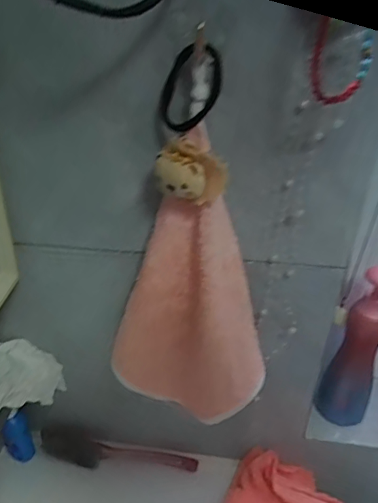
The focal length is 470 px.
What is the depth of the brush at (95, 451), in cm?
68.2
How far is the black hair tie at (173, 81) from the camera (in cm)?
39.1
